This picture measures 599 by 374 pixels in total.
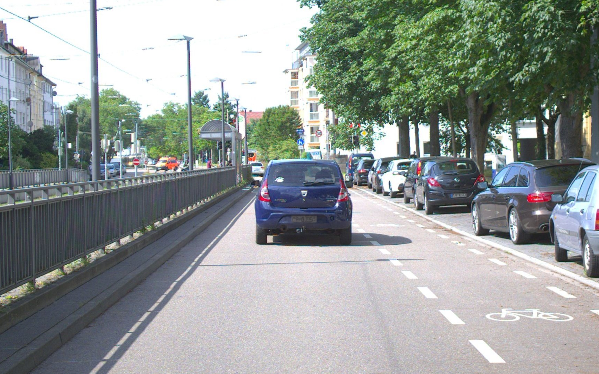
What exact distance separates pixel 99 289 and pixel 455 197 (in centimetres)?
1979

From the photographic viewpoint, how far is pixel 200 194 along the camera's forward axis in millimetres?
29228

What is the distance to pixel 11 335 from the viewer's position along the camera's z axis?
30.7ft

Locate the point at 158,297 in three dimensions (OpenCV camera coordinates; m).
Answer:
(-1.54, 1.19, 12.96)

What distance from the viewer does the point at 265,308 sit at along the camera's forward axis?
477 inches

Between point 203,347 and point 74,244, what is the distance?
3726 millimetres

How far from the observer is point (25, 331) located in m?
9.59

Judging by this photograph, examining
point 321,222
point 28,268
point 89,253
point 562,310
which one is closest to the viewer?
point 28,268

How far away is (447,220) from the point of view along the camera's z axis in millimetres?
29324

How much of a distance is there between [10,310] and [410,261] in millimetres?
8898

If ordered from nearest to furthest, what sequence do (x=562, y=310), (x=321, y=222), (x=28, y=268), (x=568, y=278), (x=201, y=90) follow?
(x=28, y=268) → (x=562, y=310) → (x=568, y=278) → (x=321, y=222) → (x=201, y=90)

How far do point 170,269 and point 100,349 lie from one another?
678 centimetres

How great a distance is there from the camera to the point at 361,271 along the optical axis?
16.0m

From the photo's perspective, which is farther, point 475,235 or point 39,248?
point 475,235

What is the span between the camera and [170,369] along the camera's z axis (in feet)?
28.4

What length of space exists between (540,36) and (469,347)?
1723 cm

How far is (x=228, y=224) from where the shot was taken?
26782mm

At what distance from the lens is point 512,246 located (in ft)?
66.6

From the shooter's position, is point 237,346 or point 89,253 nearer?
point 237,346

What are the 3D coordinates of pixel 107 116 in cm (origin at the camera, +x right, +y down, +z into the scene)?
(-262, -95, 1621)

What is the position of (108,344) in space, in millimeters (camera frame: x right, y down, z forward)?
(-1556, 1277, 9700)

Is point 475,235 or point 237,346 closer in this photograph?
point 237,346

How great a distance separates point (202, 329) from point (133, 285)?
9.25 feet
